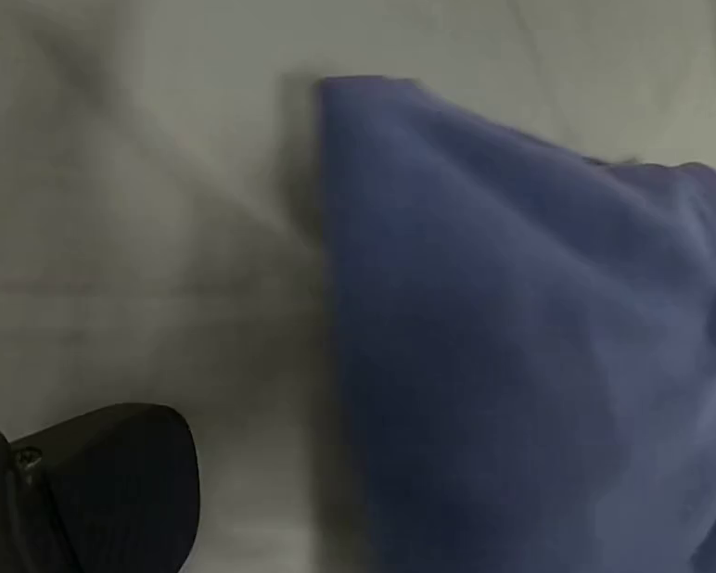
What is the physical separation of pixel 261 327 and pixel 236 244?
1.8 cm

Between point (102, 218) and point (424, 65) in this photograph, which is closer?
point (102, 218)

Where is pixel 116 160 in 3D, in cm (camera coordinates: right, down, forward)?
(-4.9, -2.2, 9.8)

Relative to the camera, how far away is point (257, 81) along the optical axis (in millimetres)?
120

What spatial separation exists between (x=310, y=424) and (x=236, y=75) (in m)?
0.08

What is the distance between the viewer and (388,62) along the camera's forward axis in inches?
5.85

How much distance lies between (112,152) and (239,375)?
5.0cm

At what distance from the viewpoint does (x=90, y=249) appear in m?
0.09

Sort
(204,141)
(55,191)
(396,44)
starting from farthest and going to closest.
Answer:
(396,44)
(204,141)
(55,191)

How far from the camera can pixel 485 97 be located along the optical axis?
0.578 feet

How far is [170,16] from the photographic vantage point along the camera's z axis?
4.17 inches

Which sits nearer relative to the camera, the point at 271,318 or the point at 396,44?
the point at 271,318

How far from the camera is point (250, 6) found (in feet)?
0.39

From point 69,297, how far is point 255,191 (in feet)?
0.15

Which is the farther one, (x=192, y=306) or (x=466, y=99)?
(x=466, y=99)

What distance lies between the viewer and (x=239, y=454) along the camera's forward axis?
108 millimetres

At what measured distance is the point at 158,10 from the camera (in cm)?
10.4

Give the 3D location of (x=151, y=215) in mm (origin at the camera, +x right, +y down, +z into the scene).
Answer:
(-42, -12, 102)

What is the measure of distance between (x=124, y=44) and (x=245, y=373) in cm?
7.2

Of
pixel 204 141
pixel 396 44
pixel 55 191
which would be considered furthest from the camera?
pixel 396 44

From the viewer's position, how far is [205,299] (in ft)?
0.35

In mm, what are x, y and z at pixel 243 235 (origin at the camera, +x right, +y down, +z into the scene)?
(-25, -10, 115)

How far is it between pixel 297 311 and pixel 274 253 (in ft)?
0.04
